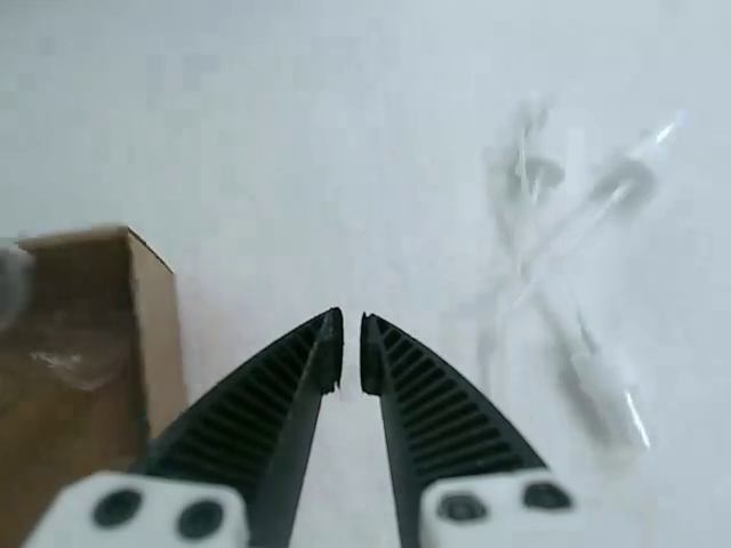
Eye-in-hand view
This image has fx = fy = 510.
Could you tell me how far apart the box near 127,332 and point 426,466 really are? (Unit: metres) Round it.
0.20 m
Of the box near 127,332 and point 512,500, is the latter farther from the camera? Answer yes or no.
no
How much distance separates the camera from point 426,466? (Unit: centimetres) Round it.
9 cm
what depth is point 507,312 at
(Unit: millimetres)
254 mm
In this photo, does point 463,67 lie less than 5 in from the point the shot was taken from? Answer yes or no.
no
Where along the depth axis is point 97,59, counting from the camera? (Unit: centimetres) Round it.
29 cm
